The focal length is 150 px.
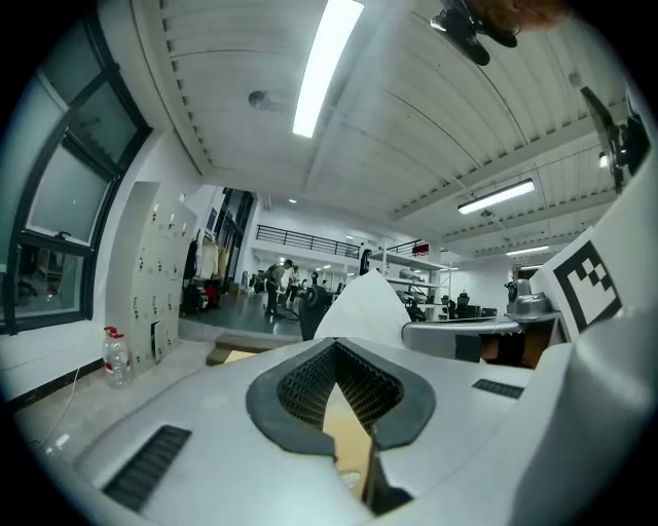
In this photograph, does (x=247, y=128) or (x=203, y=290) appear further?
(x=203, y=290)

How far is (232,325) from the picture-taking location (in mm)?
2265

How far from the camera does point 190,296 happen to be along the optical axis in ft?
6.782

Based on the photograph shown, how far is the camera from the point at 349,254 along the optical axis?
5284mm

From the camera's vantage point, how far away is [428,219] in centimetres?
301.1

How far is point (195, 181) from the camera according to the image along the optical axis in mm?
1895

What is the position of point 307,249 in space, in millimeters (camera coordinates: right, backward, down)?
(-794, -4988, -407)

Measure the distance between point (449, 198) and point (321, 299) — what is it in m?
2.415

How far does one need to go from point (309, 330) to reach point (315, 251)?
4152 mm

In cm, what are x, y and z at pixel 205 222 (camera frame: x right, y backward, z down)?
(-250.4, -253.2, -77.5)

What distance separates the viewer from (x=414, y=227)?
334.4 centimetres

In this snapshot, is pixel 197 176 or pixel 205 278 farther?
pixel 205 278

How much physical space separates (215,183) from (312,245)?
3.269m

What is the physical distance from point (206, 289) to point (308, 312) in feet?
9.163

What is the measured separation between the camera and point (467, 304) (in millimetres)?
4375

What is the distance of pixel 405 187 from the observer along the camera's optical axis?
2.212 m

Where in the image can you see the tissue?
(361, 306)
